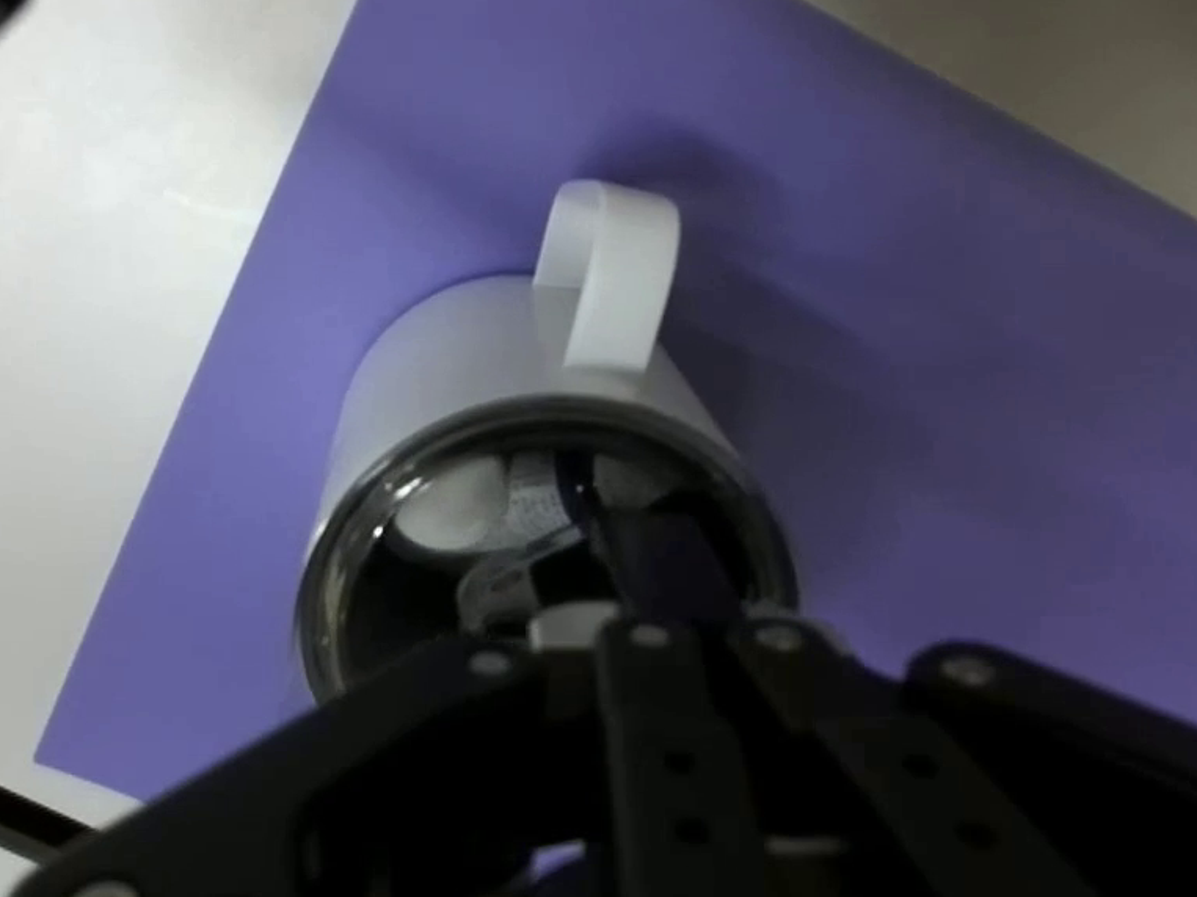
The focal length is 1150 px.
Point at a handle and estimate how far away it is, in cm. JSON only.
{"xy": [615, 223], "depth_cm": 19.4}
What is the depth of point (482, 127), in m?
0.258
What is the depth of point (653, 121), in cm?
25.8
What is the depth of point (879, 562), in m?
0.297
